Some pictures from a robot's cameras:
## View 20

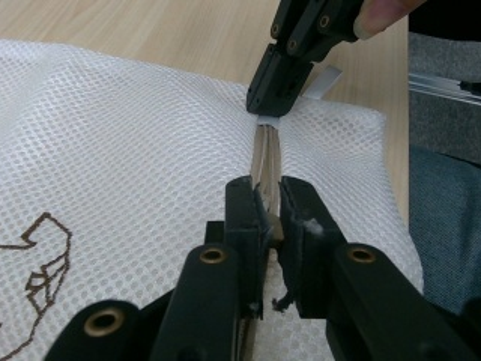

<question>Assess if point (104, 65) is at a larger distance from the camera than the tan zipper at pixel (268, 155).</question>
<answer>Yes</answer>
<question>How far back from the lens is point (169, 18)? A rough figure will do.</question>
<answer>25 centimeters</answer>
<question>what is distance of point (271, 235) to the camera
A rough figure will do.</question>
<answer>9 centimeters</answer>
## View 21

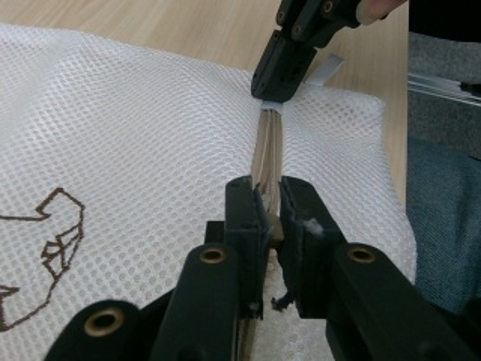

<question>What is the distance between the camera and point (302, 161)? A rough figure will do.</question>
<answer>18 centimeters</answer>
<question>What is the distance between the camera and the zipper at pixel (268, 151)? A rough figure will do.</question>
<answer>19 centimeters</answer>
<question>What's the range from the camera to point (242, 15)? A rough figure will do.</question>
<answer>26 centimeters</answer>
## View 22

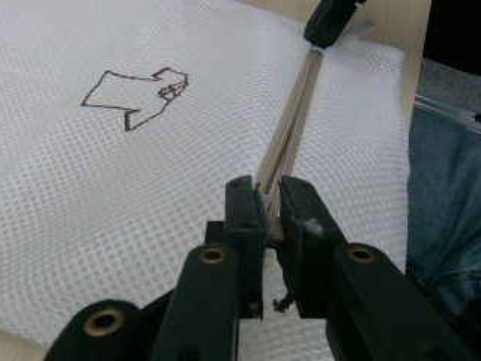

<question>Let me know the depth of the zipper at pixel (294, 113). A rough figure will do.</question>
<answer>23 centimeters</answer>
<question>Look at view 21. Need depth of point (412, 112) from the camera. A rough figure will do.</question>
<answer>118 centimeters</answer>
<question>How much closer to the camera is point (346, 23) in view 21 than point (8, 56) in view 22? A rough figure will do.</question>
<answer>8 centimeters</answer>
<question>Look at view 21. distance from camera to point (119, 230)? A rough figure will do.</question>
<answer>16 centimeters</answer>
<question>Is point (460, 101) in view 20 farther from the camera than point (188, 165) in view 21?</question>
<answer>Yes</answer>
